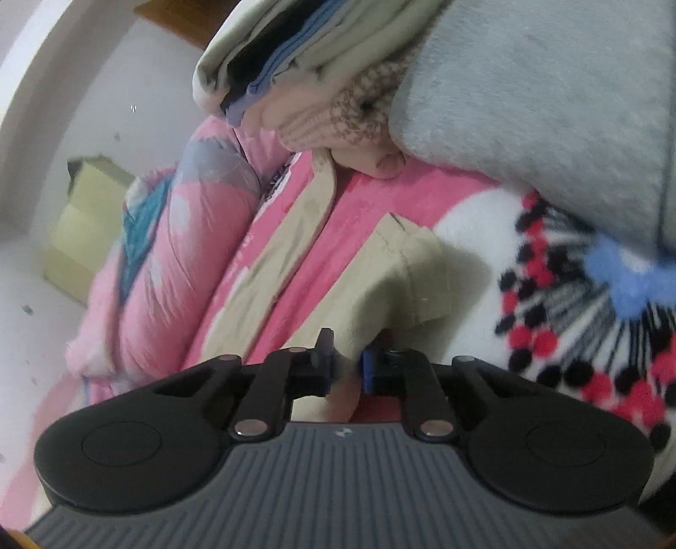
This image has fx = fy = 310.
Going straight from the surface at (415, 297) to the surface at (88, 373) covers 35.4 inches.
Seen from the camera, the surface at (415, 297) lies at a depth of 5.1 inches.
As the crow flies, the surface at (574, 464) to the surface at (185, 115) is 108.2 inches.
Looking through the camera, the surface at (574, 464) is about 1.5 inches away.
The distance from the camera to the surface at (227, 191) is 28.4 inches.
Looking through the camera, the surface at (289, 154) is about 31.4 inches away.
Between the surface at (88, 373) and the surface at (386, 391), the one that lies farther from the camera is the surface at (88, 373).
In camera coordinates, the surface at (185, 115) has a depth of 82.5 inches.
